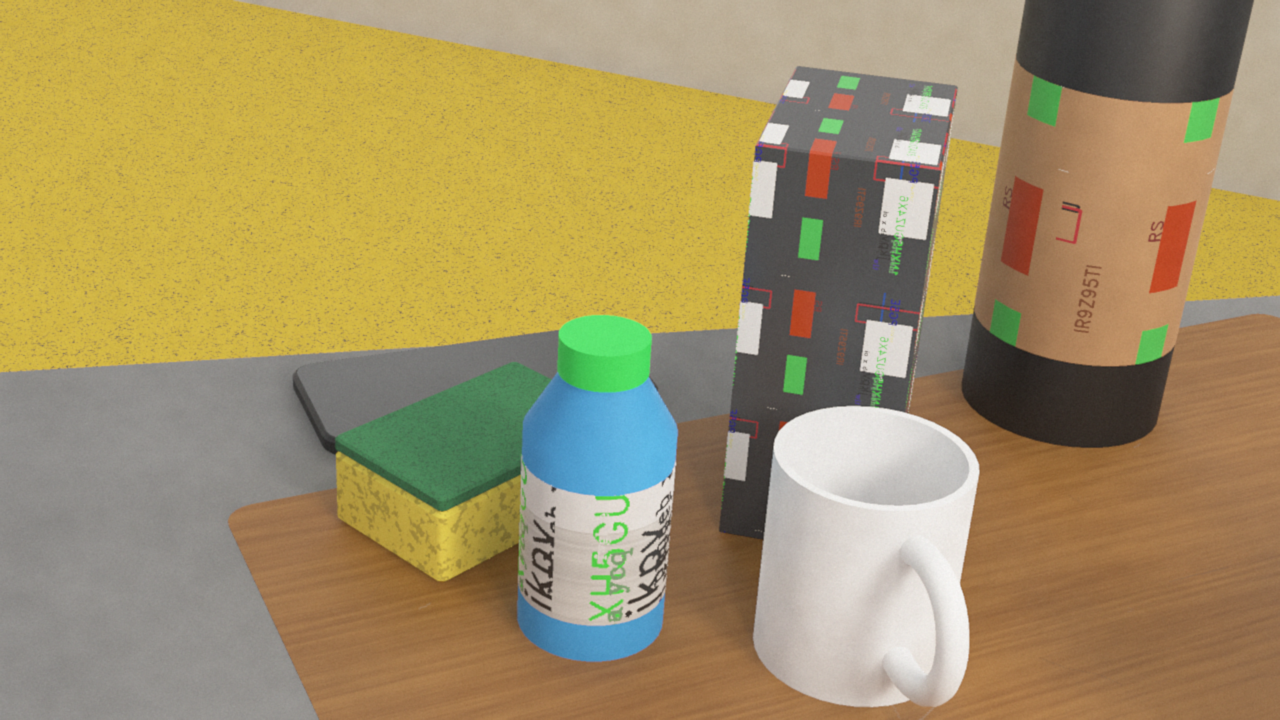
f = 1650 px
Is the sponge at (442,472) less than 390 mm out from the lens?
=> No
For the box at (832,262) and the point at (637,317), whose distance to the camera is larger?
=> point at (637,317)
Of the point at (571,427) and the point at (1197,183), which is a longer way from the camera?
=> point at (1197,183)
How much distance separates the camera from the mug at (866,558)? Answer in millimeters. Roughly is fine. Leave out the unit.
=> 522
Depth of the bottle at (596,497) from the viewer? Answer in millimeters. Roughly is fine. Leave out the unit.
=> 531
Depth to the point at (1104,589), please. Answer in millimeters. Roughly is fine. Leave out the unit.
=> 618
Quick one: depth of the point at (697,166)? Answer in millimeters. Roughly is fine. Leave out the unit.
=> 3692
